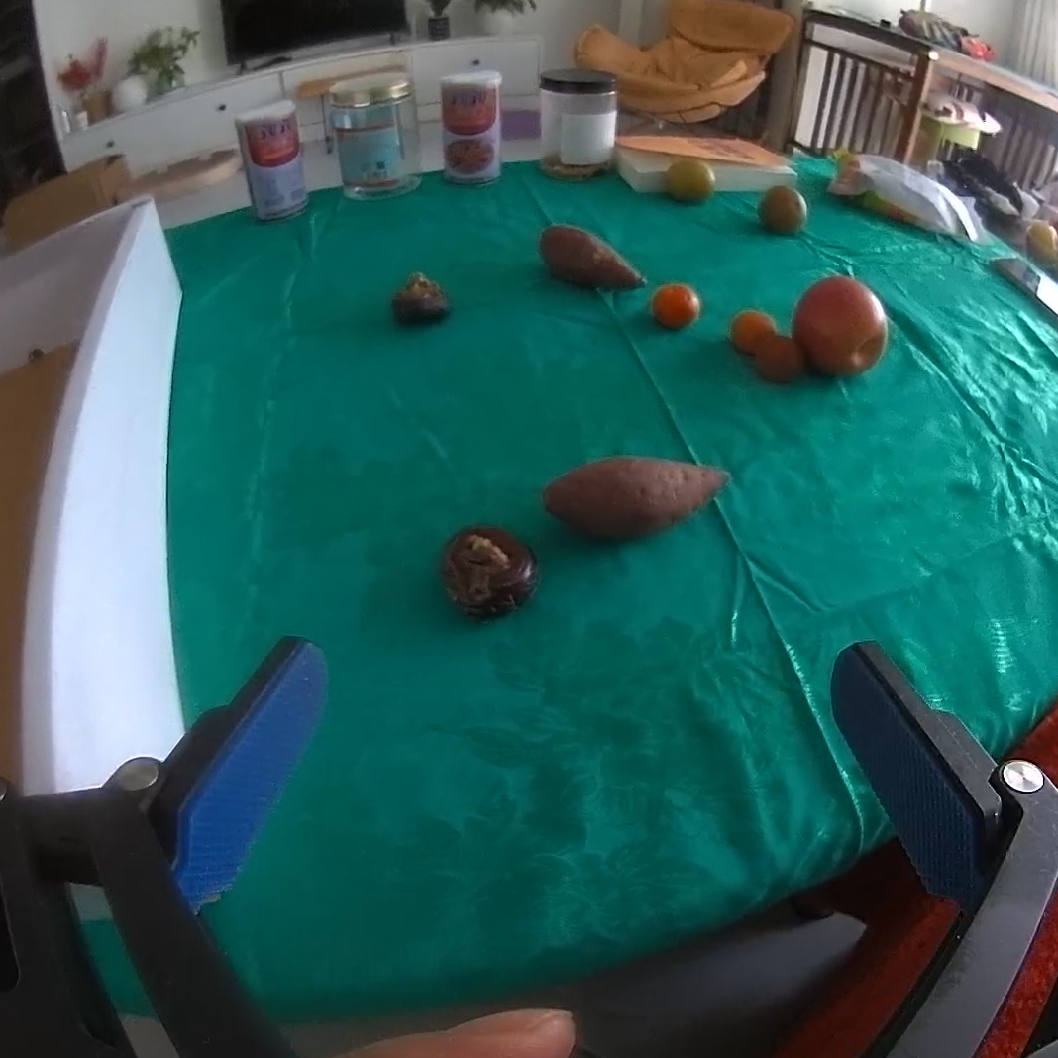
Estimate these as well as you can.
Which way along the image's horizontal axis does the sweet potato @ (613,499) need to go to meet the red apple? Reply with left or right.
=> right
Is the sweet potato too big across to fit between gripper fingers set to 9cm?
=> no
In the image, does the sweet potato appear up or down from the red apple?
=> down
